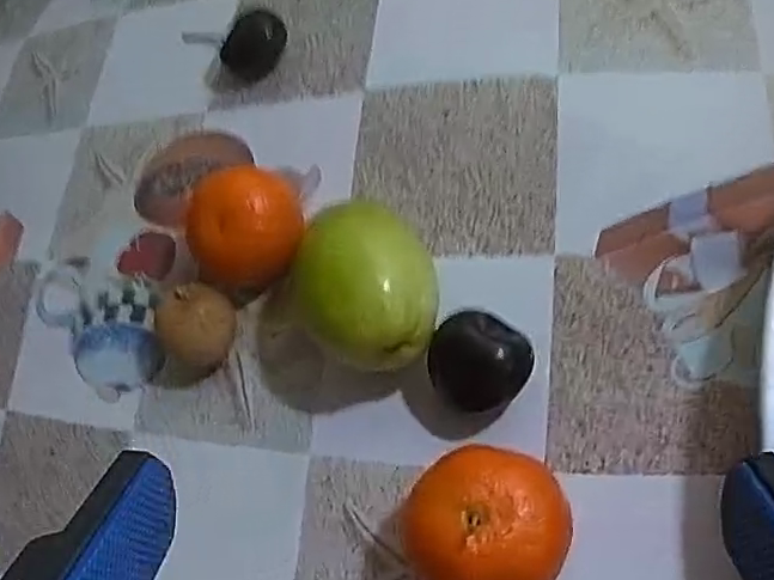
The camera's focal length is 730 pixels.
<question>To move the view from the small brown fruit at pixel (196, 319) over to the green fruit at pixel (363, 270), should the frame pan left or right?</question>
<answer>right</answer>
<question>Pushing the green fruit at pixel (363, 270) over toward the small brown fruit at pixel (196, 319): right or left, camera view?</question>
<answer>left</answer>
